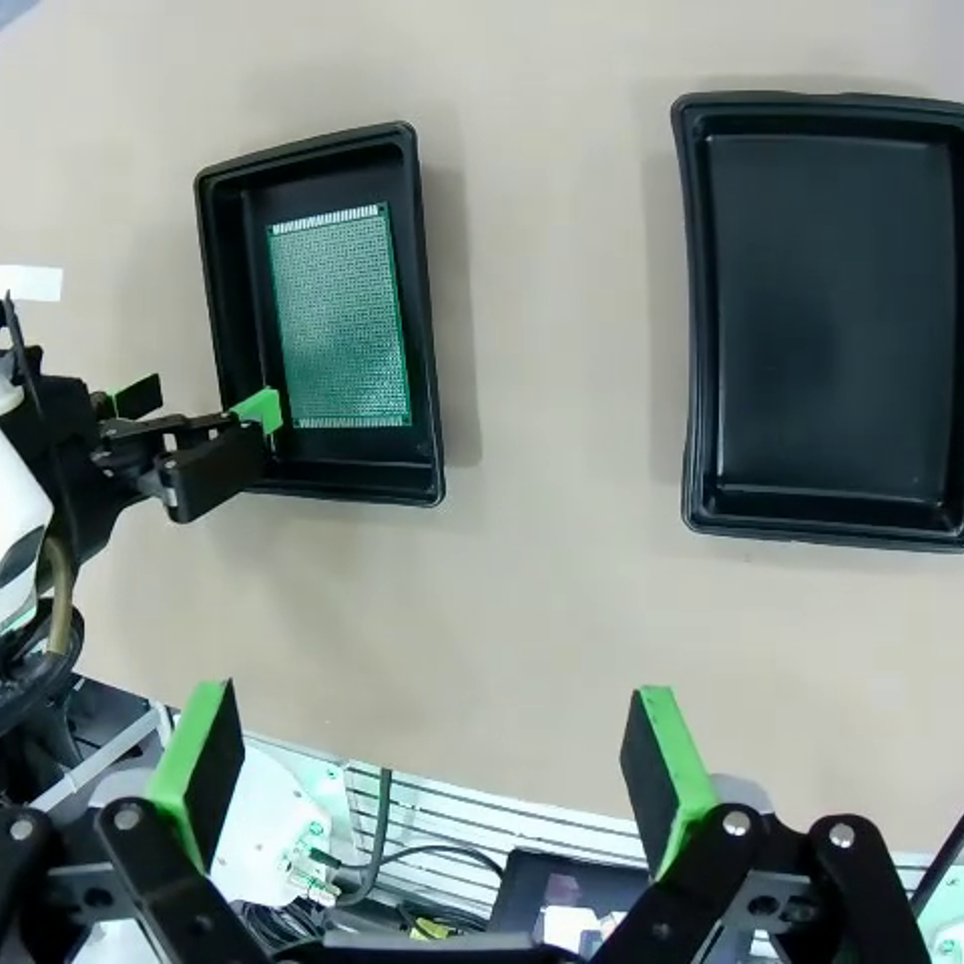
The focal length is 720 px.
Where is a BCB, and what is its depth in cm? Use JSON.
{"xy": [340, 320], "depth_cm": 38.5}
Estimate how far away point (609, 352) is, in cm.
32.8
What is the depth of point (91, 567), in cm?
56.2
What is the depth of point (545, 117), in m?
0.303
